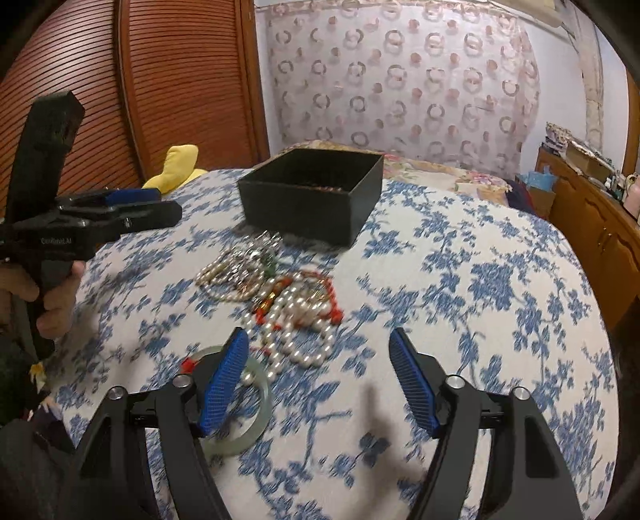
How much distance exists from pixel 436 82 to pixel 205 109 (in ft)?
5.441

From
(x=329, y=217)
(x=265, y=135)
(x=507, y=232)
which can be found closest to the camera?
(x=329, y=217)

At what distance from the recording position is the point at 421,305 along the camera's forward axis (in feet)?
0.577

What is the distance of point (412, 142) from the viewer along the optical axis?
1748 mm

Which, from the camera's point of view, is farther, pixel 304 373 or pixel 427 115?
pixel 427 115

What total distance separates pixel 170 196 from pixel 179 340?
0.345 m

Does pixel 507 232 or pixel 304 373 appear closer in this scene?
pixel 304 373

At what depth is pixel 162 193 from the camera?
0.589 m

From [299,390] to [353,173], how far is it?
26.2 centimetres

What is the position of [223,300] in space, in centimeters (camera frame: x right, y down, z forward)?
(-7.9, 2.5, 19.3)

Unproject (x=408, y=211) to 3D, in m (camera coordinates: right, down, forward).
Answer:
(0.107, -0.070, 0.277)

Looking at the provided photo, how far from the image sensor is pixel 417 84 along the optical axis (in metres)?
1.403

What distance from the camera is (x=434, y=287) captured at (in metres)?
0.188

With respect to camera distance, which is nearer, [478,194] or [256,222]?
[256,222]

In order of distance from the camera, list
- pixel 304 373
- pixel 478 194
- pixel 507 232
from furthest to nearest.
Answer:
pixel 478 194
pixel 507 232
pixel 304 373

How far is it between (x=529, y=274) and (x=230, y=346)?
270 millimetres

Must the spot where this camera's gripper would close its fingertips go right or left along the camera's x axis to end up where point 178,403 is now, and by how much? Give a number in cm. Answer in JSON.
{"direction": "left", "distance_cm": 4.4}

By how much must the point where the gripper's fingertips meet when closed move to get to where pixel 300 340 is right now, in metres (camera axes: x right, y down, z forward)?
(-0.014, 0.011, 0.034)

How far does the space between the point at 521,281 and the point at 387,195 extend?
20.0 centimetres

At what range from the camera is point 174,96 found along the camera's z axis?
68.5cm

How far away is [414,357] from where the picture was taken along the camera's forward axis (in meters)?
0.089

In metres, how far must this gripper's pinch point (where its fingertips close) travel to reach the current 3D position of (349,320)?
0.047

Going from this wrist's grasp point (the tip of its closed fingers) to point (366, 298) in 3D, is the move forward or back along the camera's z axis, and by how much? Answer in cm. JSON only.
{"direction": "forward", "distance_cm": 5.6}

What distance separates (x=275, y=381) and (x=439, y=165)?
1412 millimetres

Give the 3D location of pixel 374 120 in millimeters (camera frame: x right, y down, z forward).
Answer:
(464, -1245, 1744)

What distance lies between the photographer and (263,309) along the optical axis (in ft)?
0.586

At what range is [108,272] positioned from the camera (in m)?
0.239
